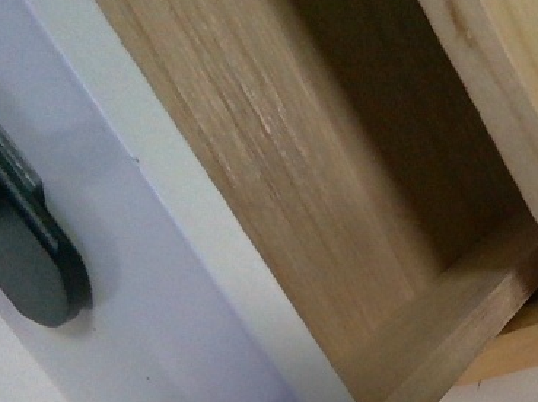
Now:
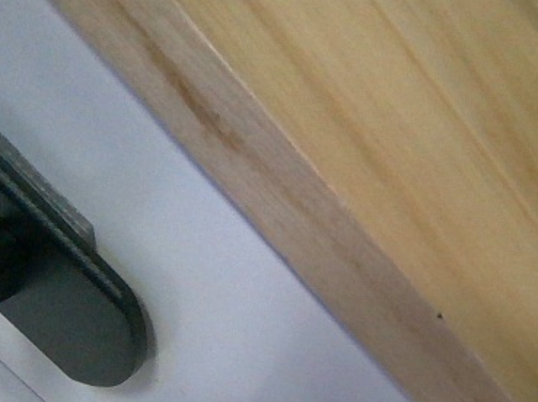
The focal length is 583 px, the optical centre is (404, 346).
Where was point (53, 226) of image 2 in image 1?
moved
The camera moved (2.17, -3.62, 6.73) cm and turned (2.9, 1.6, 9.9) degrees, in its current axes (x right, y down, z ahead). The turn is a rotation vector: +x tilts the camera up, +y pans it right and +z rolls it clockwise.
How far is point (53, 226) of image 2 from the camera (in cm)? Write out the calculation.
Match in image 1: it moved, so can't triangulate
Estimated depth ≈ 7.5 cm
